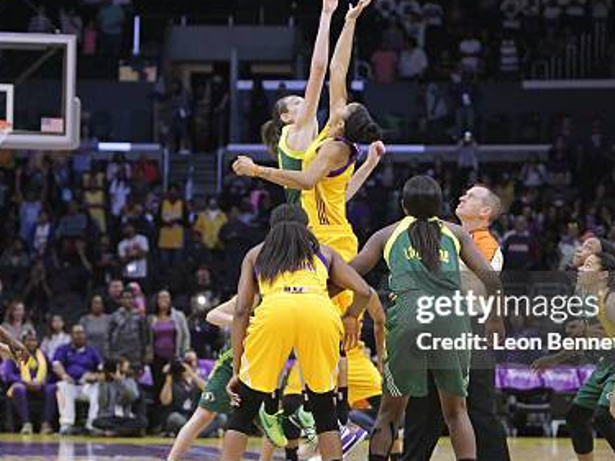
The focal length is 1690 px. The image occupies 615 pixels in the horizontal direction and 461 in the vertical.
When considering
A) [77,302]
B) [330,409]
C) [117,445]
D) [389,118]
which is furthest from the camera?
[389,118]

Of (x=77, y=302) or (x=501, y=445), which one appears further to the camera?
(x=77, y=302)

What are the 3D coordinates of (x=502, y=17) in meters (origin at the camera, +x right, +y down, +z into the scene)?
(3.87, -4.22, 33.45)

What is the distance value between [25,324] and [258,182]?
812 centimetres

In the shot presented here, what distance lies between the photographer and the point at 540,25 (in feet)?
109

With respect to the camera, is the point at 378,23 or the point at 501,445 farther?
the point at 378,23

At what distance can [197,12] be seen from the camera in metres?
34.8

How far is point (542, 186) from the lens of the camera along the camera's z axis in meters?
27.9

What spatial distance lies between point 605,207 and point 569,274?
9410 mm

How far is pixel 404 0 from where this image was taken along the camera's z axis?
3394cm

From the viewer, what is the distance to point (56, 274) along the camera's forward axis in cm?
2457

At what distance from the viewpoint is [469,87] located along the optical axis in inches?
1204

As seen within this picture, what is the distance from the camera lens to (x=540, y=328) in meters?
14.5

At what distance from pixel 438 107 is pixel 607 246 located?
62.6ft

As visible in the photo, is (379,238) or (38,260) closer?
(379,238)

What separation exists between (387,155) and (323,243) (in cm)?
1855

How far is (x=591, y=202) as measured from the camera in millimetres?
27561

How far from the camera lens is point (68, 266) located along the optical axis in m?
24.7

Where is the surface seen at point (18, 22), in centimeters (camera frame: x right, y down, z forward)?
(-497, -358, 2906)

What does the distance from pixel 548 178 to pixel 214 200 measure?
5.84 m

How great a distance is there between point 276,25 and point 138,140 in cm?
399

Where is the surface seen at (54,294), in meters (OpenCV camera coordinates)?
(-3.63, 0.92, 24.29)

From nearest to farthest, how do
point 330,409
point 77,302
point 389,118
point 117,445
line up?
point 330,409
point 117,445
point 77,302
point 389,118
